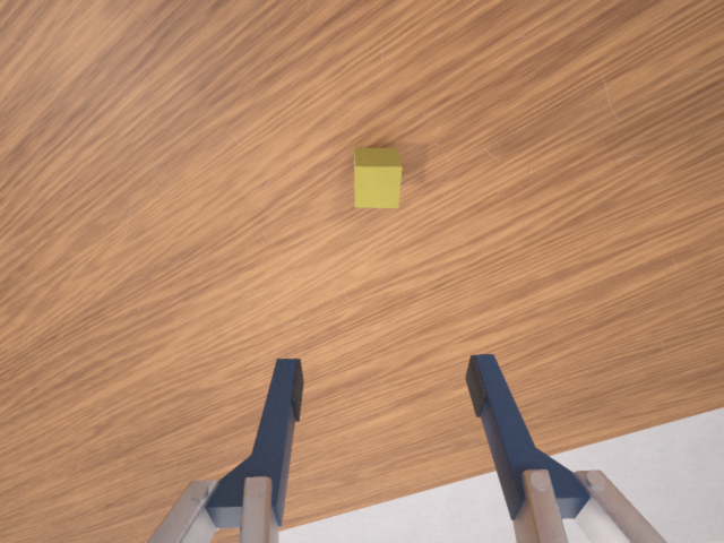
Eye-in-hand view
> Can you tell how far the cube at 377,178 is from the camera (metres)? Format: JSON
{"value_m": 0.239}
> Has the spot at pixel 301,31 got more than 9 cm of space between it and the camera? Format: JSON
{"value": true}
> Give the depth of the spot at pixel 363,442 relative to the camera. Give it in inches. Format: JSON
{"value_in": 19.8}
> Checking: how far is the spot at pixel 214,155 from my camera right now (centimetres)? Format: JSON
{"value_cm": 25.6}
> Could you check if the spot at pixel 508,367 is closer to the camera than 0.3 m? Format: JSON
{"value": false}
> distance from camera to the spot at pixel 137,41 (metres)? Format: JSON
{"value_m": 0.214}
